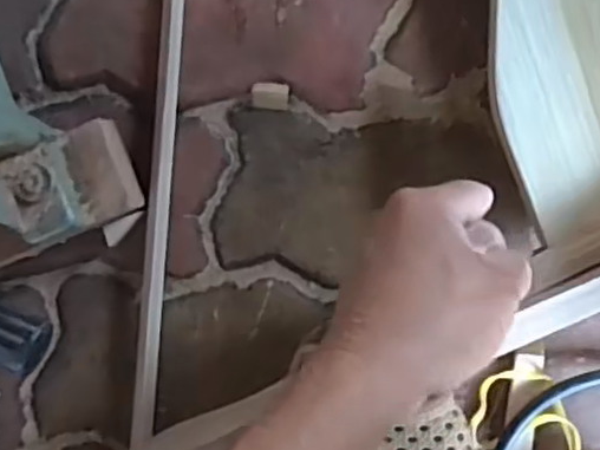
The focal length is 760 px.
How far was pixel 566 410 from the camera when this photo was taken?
1.599 ft

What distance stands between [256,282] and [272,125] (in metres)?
0.102

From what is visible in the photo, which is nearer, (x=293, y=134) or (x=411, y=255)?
(x=411, y=255)

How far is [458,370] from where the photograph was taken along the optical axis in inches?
12.91

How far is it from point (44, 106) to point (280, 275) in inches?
7.41

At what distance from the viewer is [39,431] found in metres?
0.508

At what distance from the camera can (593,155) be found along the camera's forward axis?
0.426 metres

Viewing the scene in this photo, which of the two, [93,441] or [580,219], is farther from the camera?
[93,441]

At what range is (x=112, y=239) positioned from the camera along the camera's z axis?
1.556 ft

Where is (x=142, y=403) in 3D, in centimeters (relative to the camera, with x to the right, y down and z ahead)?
(-9.7, 10.9, 48.4)

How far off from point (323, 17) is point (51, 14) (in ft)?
0.577

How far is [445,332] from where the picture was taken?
1.059 feet

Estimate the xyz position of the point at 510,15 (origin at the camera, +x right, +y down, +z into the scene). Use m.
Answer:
(0.120, -0.119, 0.422)

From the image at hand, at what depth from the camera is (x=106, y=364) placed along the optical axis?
496mm

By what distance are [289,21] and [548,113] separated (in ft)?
0.565

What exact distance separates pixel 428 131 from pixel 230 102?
5.07 inches

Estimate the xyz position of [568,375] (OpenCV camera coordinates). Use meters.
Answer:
(0.169, 0.094, 0.486)

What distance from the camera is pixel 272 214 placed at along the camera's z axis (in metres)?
0.493

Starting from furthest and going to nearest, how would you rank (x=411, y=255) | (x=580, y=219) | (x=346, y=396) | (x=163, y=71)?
(x=163, y=71) → (x=580, y=219) → (x=411, y=255) → (x=346, y=396)

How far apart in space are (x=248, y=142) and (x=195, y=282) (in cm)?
9.7

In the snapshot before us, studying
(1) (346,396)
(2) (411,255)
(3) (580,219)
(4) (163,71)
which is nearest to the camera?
(1) (346,396)

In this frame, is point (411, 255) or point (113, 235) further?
point (113, 235)

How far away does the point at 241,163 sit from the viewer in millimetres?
493
